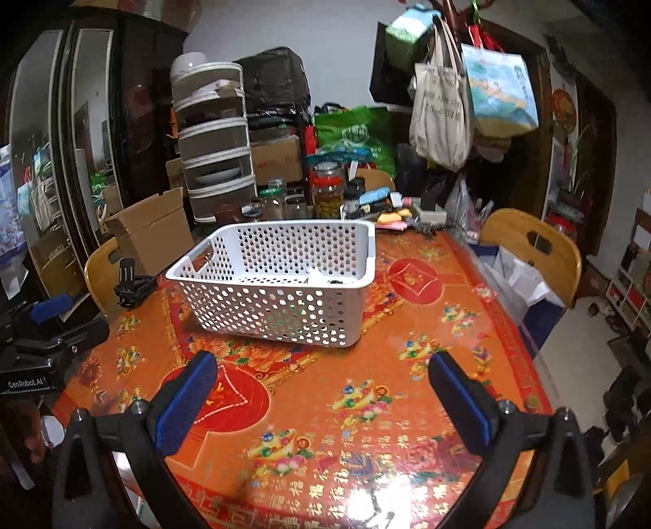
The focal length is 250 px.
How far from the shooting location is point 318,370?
0.331 meters

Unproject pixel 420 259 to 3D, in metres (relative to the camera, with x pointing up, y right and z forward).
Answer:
(0.047, 0.233, 0.559)

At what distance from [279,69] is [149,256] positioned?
1.007m

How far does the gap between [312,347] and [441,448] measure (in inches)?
9.20

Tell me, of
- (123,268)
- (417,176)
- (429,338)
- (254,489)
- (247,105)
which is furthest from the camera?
(417,176)

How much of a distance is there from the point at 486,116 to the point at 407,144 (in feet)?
2.029

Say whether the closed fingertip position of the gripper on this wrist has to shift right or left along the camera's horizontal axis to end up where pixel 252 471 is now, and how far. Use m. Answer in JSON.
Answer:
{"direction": "left", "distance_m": 0.079}

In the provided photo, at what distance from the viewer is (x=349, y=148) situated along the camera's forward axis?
1.063m

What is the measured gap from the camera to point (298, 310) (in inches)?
12.10

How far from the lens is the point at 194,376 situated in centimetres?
8.5

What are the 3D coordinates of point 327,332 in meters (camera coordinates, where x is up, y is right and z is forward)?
(-0.071, 0.007, 0.329)

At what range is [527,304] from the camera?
42.2cm

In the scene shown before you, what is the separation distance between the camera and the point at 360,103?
1200 mm

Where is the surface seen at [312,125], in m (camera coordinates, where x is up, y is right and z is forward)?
(0.834, -0.054, 1.176)

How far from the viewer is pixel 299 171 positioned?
3.648ft

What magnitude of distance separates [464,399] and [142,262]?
0.708 metres

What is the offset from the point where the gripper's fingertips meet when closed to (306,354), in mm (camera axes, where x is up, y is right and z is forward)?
(-74, -23, 226)

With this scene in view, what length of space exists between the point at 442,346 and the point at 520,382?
0.143 meters

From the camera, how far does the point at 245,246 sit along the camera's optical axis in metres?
0.507

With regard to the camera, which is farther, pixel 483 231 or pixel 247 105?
pixel 247 105

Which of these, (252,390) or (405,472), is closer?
(405,472)

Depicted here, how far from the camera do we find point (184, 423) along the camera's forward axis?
7.1 cm

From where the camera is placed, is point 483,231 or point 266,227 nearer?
point 266,227

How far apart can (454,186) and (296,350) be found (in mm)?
888

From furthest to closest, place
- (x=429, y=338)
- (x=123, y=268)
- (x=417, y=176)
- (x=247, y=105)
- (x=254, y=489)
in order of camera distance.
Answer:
(x=417, y=176) > (x=247, y=105) > (x=123, y=268) > (x=429, y=338) > (x=254, y=489)

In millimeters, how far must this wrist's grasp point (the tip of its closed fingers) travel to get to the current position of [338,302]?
165

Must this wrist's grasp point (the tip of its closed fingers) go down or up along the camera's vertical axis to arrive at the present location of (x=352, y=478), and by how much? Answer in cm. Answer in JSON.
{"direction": "down", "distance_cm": 17.2}
